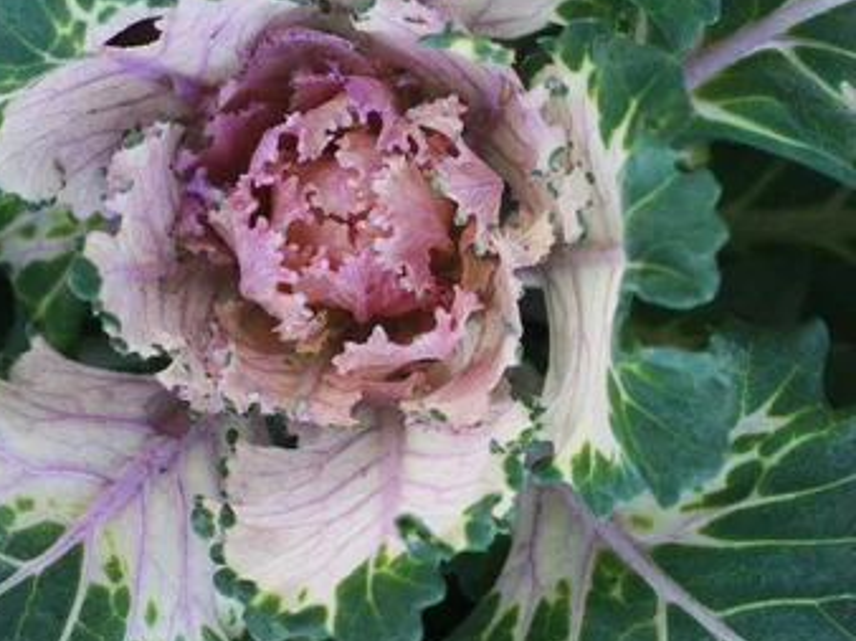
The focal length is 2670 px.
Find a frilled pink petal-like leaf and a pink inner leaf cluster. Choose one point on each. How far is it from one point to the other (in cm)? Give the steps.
Frilled pink petal-like leaf: pixel (92, 64), depth ≈ 54.9 cm
Pink inner leaf cluster: pixel (333, 229), depth ≈ 55.2 cm
Offset in the image plane ≈ 6.0 cm
Depth offset = 55.2 − 54.9 = 0.3 cm
Distance = √(offset in the image plane² + depth offset²) = √(6.0² + 0.3²) = 6.0 cm
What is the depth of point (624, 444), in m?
0.511
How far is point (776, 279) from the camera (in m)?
0.667
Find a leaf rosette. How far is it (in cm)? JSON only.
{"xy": [348, 257], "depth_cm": 55.1}
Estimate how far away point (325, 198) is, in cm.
55.3
